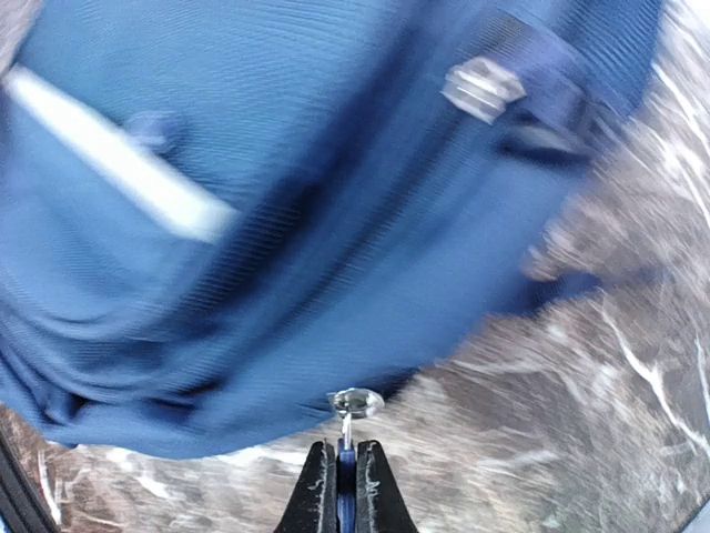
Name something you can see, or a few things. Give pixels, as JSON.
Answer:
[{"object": "metal ring", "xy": [357, 402]}, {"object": "blurred bag", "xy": [287, 189]}]

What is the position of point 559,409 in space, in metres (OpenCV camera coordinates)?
(0.114, 0.075, 0.171)

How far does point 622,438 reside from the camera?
0.540 feet

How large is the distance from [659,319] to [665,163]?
104 millimetres

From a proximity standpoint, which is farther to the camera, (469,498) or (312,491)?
(469,498)

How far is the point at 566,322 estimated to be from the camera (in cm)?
17.7

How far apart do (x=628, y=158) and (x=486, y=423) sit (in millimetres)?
182

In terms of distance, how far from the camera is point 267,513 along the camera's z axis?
0.172 m

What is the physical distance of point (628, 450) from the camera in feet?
0.535

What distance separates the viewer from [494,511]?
16.5cm

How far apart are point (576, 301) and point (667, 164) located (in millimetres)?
126

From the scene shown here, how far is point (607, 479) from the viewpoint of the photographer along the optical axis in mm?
162

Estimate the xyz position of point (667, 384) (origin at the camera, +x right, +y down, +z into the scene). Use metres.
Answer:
(0.197, 0.072, 0.166)

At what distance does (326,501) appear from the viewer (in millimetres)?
68

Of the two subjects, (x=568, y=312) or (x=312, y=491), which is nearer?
(x=312, y=491)

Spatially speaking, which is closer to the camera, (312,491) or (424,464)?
(312,491)

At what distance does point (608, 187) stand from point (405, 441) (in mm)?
184

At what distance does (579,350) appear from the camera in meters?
0.174
